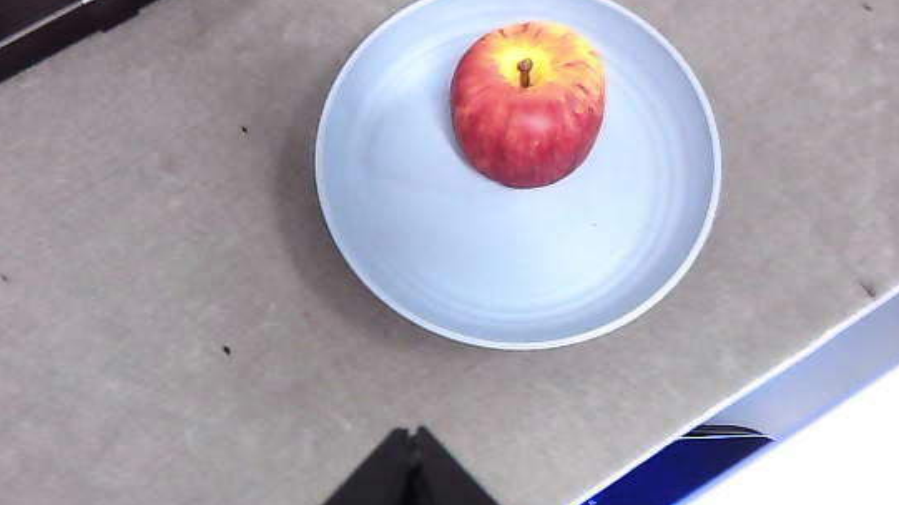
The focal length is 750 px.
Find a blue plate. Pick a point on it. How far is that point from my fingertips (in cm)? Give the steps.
Where the fingertips would meet: pixel (415, 481), depth: about 12.3 cm
Blue plate: pixel (431, 218), depth: about 38.5 cm
Forward = object depth - fingertip depth = 38.5 - 12.3 = 26.2 cm
Right of the fingertips: about 1.0 cm
Down from the fingertips: about -7.2 cm
Distance = sqrt(forward^2 + right^2 + down^2) = sqrt(26.2^2 + 1.0^2 + (-7.2)^2) = 27.2 cm
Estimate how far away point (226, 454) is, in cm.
36.3
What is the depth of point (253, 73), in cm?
41.6
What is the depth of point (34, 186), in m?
0.404
